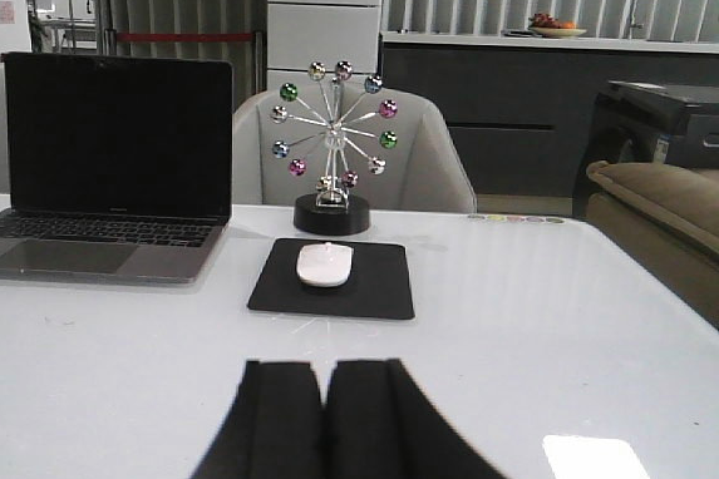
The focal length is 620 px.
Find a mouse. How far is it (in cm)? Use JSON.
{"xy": [326, 266], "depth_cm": 65.1}
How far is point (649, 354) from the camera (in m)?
0.543
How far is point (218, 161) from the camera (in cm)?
81.9
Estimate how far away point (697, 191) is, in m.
1.309
